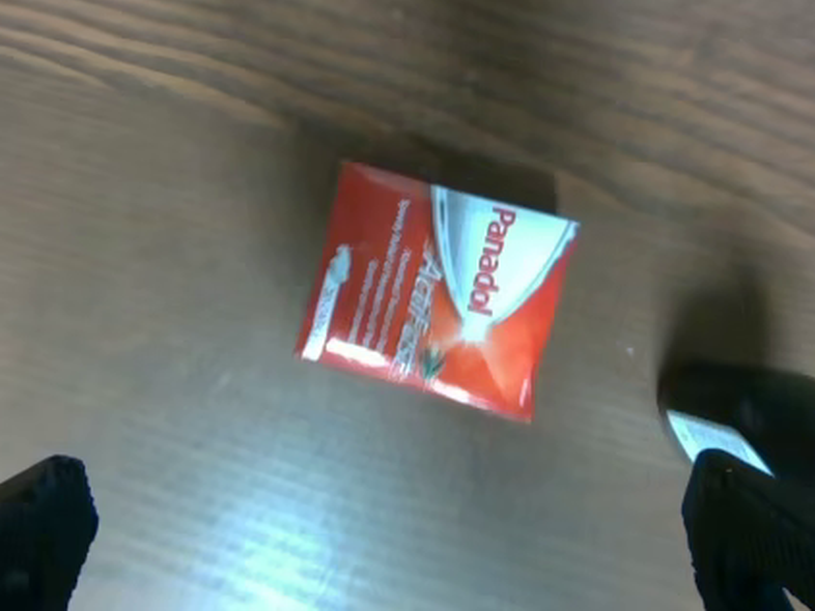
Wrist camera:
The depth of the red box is 21 cm.
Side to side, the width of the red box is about 8 cm.
